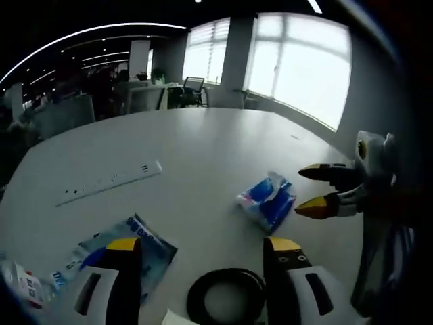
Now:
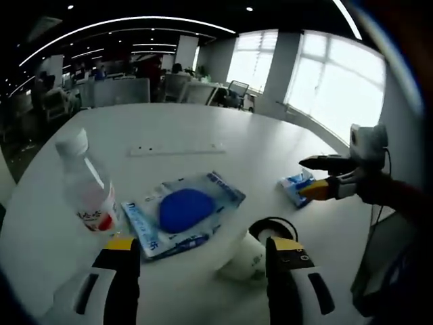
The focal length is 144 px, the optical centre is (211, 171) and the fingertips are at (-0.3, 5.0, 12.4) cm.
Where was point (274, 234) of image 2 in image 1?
[228, 289]
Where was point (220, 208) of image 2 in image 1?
[147, 268]
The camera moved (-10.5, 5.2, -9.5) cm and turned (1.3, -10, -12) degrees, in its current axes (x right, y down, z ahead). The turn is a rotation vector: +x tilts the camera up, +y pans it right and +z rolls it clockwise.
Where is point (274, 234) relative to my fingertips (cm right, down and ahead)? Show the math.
In image 1: (228, 289)
Lens distortion: too large to triangulate
Depth ~ 23.8 cm
Right of the camera ~ 12.0 cm
Down from the camera ~ 12.1 cm
From the fingertips = (right, down, depth) - fingertips = (12.0, 12.1, 23.8) - (-0.3, 5.0, 12.4) = (12.3, 7.1, 11.4) cm
Between the fingers? no
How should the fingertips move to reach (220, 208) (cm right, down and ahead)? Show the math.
In image 1: (147, 268)
Lens distortion: too large to triangulate
Depth ~ 26.1 cm
Right of the camera = (x - centre x) * depth / focal length = (220 - 211) * 26.1 / 144 = 1.6 cm
Down from the camera = (y - centre y) * depth / focal length = (208 - 171) * 26.1 / 144 = 6.7 cm
From the fingertips = (right, down, depth) - fingertips = (1.6, 6.7, 26.1) - (-0.3, 5.0, 12.4) = (1.9, 1.7, 13.7) cm
Between the fingers? no
